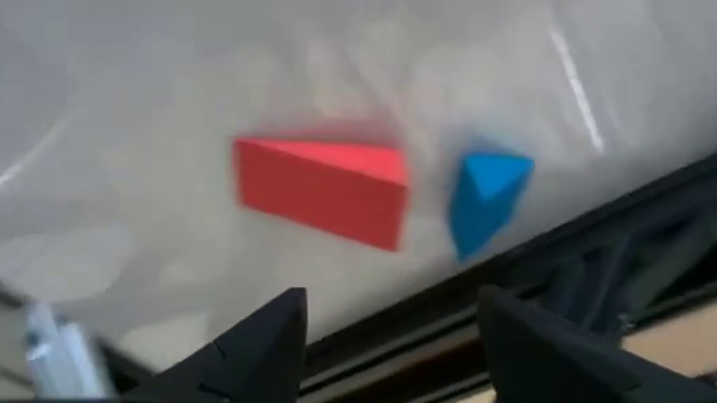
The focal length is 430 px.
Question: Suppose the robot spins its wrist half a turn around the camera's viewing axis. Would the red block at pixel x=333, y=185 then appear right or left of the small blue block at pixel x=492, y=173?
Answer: right

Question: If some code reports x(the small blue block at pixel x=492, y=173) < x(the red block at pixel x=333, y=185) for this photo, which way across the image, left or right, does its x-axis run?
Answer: left

